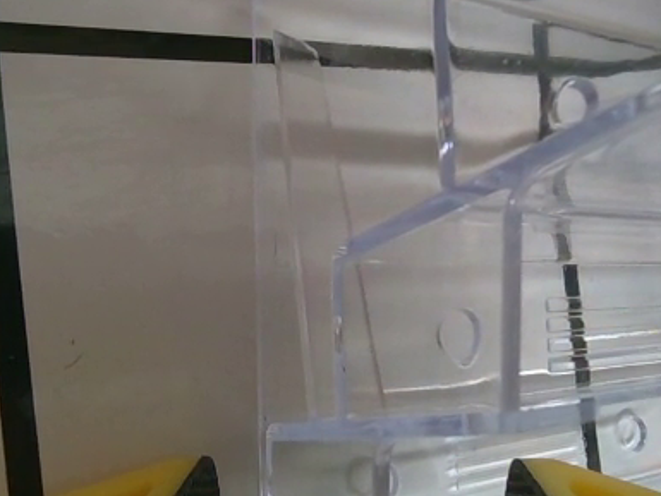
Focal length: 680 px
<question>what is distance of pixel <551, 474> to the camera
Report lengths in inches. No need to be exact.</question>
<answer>3</answer>
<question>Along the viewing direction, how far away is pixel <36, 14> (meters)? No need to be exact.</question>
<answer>0.09</answer>
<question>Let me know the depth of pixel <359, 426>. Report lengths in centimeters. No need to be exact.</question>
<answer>11</answer>
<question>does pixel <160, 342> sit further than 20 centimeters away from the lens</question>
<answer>Nope.</answer>
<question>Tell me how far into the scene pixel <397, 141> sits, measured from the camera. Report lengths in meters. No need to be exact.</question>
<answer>0.12</answer>
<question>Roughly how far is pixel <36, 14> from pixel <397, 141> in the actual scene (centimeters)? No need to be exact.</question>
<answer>6</answer>
